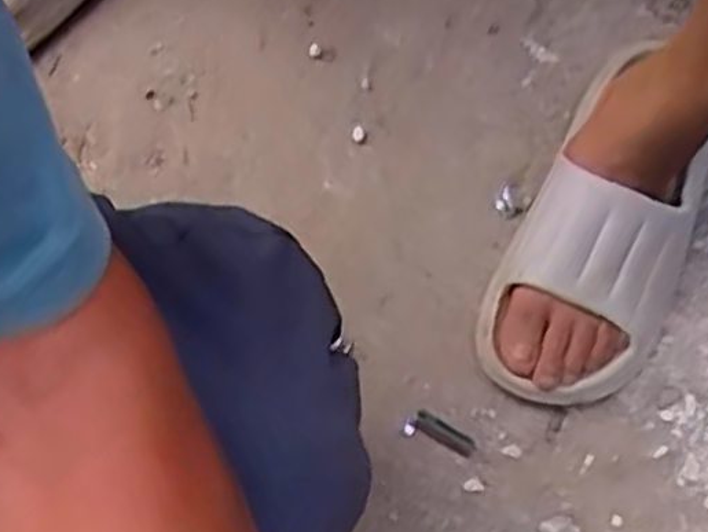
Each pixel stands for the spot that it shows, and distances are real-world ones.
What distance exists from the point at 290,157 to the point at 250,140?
35 mm

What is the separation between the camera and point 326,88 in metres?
0.779

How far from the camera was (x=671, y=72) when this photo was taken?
56.5 centimetres

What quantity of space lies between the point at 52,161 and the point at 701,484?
1.746 ft

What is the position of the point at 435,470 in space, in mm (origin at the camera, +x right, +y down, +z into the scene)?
(57, 144, 662)

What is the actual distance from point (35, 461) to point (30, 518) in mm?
19

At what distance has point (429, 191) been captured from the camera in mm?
742

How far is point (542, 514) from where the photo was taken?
65.7 cm

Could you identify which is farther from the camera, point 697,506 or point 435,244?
point 435,244

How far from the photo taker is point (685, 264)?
68.5cm

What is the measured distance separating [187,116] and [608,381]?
1.258 feet

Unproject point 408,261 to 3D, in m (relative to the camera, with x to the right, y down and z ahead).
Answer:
(0.042, -0.003, 0.718)

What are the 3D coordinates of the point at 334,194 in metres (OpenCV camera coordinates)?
(-0.015, -0.056, 0.745)

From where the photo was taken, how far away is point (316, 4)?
0.774 metres

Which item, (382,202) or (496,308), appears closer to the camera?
(496,308)

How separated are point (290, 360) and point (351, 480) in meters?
0.055

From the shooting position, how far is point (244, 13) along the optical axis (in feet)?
2.601

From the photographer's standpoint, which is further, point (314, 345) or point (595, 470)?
point (595, 470)

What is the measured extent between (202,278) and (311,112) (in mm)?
396

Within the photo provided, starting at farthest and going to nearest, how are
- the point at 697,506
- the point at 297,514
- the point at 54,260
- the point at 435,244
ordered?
the point at 435,244 → the point at 697,506 → the point at 297,514 → the point at 54,260

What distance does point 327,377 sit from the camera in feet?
1.353

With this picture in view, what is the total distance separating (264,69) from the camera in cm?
78.7

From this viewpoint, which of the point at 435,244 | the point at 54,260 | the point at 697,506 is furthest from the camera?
the point at 435,244
